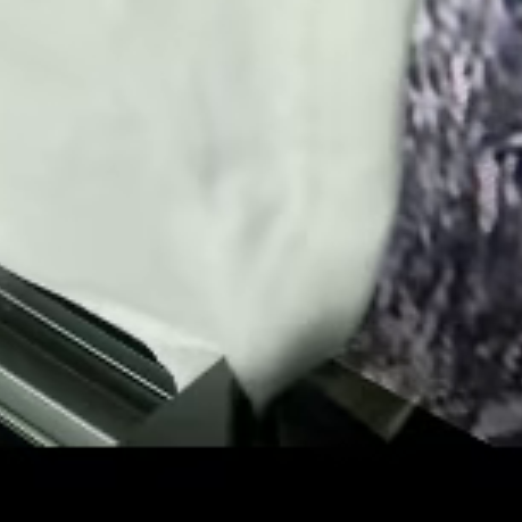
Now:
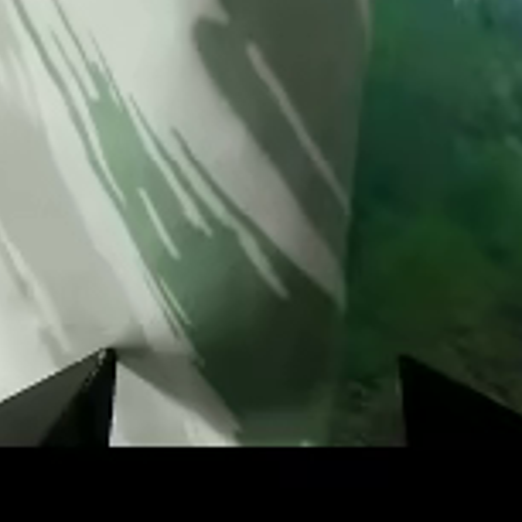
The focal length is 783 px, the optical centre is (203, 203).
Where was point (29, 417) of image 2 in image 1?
on the gripper
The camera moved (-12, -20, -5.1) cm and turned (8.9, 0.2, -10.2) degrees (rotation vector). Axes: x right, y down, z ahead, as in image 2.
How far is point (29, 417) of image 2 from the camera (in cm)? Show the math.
In image 1: it moves with the camera, so can't triangulate
Depth by eye ≈ 14.7 cm
